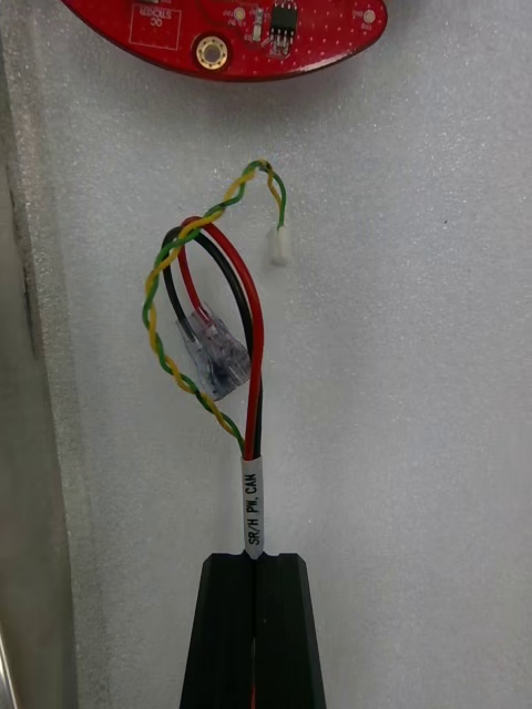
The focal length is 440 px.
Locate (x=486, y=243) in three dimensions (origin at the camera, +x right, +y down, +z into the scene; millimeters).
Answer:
(57, -27, 107)

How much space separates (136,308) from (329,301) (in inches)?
1.92

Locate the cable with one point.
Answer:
[257, 331]

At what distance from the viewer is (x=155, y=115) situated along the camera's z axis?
9.9cm

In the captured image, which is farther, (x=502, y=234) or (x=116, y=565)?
(x=116, y=565)

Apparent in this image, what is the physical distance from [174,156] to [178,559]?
0.369 feet

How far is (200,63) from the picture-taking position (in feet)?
0.272

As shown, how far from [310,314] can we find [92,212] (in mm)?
59

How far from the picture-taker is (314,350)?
114mm

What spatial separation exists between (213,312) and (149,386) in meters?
0.027

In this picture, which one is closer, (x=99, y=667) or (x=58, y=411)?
(x=58, y=411)

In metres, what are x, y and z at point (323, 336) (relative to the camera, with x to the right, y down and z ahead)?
(0.017, -0.005, 0.113)

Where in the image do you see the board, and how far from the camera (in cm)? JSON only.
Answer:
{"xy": [221, 33], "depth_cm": 8.2}

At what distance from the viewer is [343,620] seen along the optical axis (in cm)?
13.8

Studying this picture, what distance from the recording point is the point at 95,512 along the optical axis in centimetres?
12.7

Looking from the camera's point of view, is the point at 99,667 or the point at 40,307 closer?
the point at 40,307

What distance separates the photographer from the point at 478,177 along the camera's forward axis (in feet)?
0.339

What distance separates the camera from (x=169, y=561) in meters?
0.132

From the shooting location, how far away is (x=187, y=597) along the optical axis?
0.443 ft
